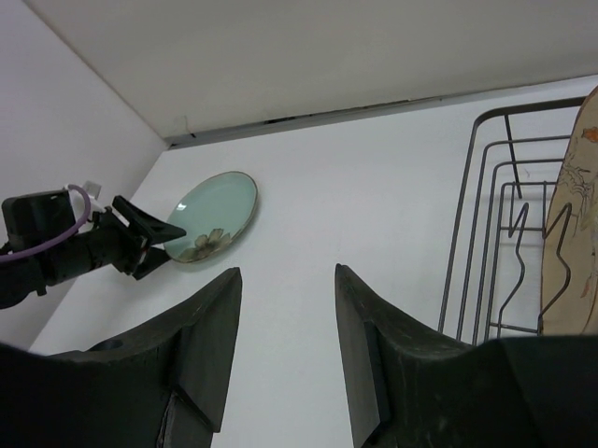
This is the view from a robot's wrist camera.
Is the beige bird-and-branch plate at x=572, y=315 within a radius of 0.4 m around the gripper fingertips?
yes
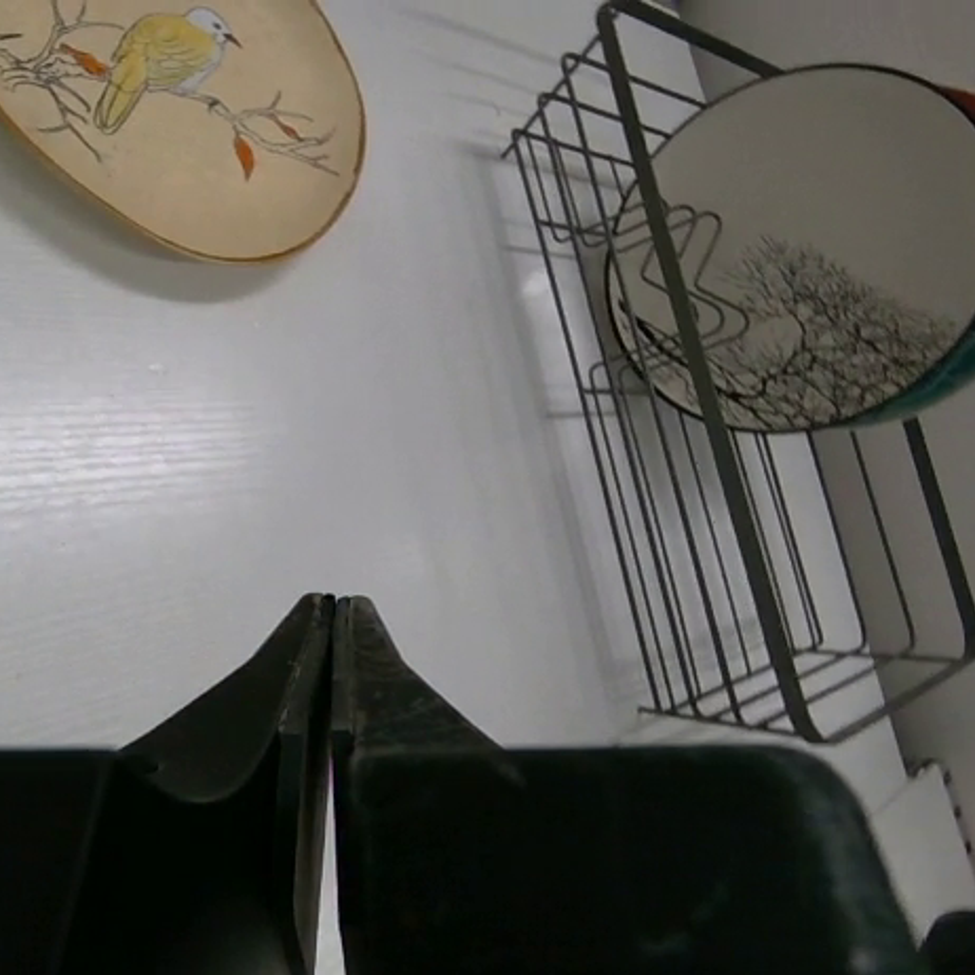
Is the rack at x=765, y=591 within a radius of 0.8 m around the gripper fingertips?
yes
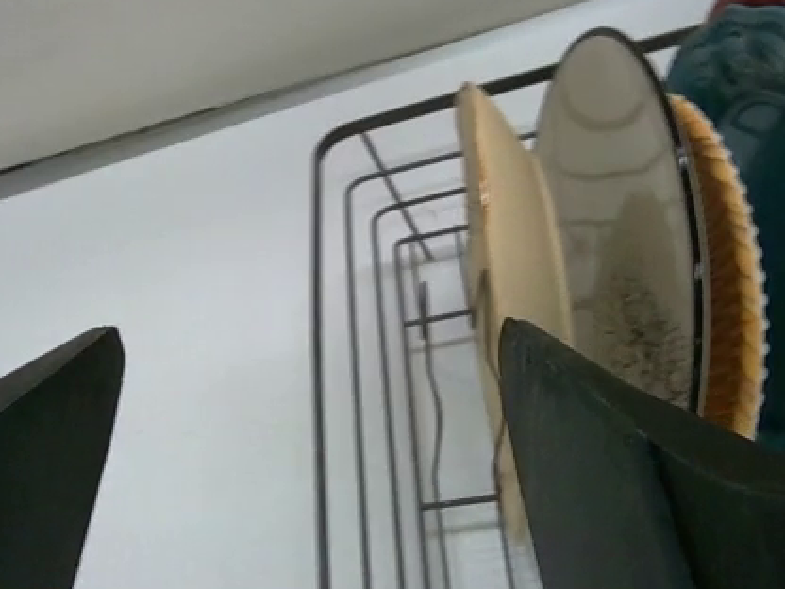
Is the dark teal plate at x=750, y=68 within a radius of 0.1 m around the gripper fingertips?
no
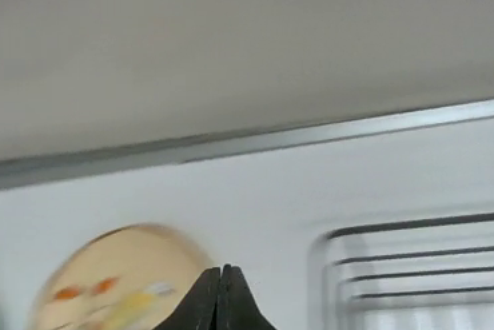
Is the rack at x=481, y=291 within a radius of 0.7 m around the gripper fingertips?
yes
